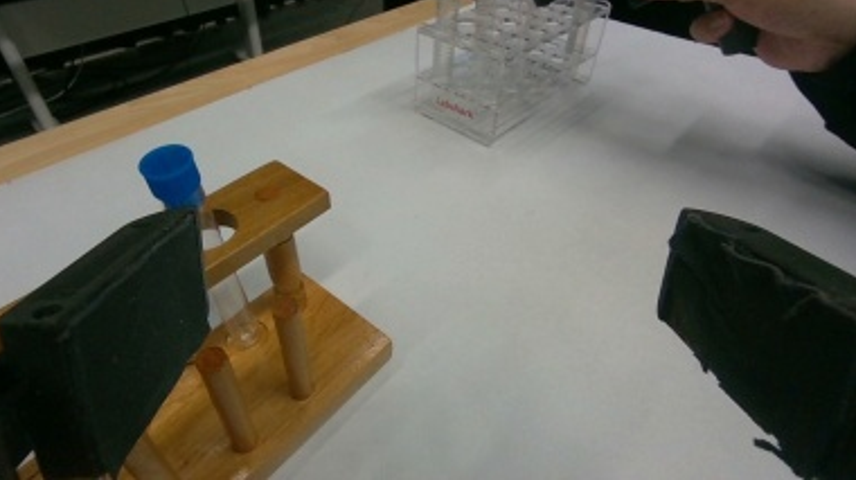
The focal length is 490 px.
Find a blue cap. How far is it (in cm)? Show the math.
Position in the image: (167, 165)
Edge pixels: (149, 185), (196, 170)
Apparent size = √((196 - 149)² + (185 - 170)²) = 49 px
True size ≈ 1.4 cm
Distance from the camera = focal length × true size / apparent size = 490 × 1.4 / 49 = 14.0 cm
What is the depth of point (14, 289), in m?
0.27
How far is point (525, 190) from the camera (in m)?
0.34
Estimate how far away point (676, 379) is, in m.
0.23
